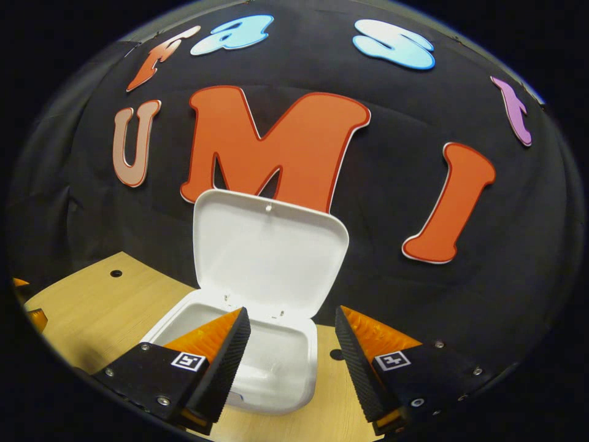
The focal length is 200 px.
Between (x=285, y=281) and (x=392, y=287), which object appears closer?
(x=285, y=281)

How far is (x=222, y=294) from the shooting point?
27.4 centimetres

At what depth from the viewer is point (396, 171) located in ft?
0.997

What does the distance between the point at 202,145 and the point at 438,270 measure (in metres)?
0.614

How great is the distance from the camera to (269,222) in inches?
8.63

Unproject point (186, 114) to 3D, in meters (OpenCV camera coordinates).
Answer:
(-0.234, -0.267, 0.321)

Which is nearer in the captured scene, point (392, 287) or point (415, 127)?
point (415, 127)

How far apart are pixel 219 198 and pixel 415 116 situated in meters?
0.354

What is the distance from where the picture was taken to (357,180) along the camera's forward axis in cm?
32.7

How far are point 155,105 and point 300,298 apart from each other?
1.903 ft

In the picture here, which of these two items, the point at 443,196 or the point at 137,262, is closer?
the point at 443,196

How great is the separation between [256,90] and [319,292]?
15.61 inches

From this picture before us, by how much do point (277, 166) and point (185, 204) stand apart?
256 mm

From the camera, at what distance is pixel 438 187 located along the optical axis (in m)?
0.293

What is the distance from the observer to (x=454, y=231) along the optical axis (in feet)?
1.034

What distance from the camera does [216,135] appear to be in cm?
32.8

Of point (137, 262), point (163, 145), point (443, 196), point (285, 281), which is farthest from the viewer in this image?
point (137, 262)

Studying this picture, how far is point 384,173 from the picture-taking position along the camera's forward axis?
1.020 feet

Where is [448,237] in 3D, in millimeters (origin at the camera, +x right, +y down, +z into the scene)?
(330, 38, 324)

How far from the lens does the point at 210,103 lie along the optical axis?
0.300 metres

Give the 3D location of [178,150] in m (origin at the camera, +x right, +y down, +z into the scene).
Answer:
(-0.259, -0.184, 0.360)

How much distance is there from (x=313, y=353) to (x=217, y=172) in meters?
0.392

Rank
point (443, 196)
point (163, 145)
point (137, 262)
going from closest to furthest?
point (443, 196) < point (163, 145) < point (137, 262)
